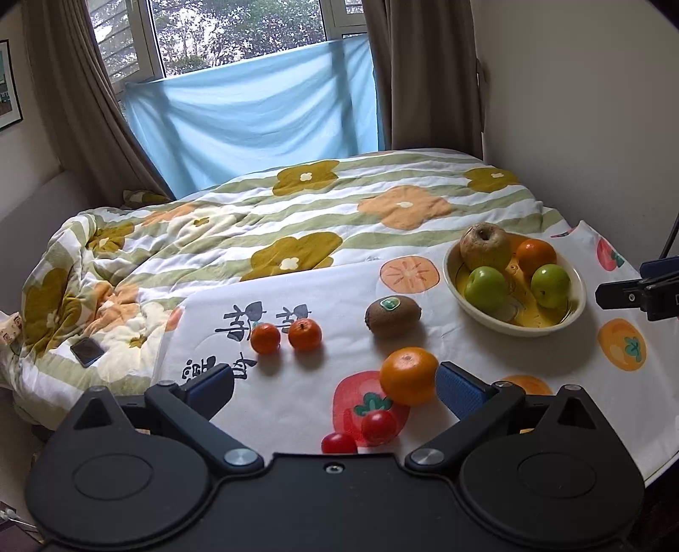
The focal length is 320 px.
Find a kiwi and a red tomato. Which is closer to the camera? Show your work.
Kiwi: at (392, 315), depth ~ 33.9 cm
Red tomato: at (335, 443), depth ~ 25.0 cm
Depths: 25.0 < 33.9
Answer: red tomato
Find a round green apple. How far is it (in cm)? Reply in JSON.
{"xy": [486, 290], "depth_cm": 32.9}
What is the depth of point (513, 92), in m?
0.97
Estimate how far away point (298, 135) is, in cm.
149.6
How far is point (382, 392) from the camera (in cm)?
30.7
